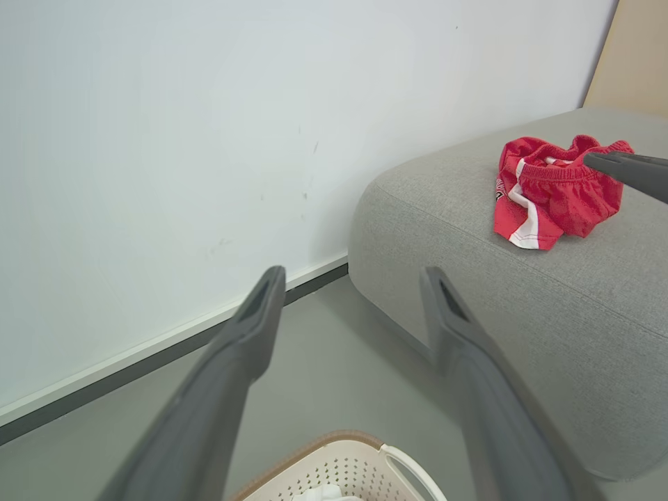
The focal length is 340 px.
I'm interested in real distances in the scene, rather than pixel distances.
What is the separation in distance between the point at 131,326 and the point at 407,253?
0.478 m

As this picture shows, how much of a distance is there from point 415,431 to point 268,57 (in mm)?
639

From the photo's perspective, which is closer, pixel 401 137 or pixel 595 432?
pixel 595 432

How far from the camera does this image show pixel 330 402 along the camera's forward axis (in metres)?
0.586

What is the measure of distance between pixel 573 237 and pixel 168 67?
566 mm

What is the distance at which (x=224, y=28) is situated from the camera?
0.470m

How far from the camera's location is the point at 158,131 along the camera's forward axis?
0.476 metres

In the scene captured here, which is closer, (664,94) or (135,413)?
(135,413)

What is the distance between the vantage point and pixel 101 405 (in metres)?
0.573

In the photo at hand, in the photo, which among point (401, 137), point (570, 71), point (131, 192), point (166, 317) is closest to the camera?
point (131, 192)

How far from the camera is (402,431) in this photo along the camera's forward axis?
21.24 inches

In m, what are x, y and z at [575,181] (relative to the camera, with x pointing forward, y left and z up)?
(0.390, -0.292, 0.083)

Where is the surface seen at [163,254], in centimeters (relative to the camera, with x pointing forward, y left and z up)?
(55.6, 27.6, -0.7)

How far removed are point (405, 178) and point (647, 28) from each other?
1.044m

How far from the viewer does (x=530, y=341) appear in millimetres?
399

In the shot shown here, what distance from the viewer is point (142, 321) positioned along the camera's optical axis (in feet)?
1.915

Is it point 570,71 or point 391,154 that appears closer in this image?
point 391,154

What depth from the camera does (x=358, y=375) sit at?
24.76 inches

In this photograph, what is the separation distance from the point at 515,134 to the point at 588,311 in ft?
1.460

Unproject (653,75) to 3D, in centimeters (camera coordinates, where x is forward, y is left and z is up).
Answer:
(94.1, -96.5, 53.3)

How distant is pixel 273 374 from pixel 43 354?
35.8cm

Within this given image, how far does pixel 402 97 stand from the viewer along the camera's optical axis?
28.50 inches

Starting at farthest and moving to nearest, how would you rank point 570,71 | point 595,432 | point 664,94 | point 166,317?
1. point 570,71
2. point 664,94
3. point 166,317
4. point 595,432
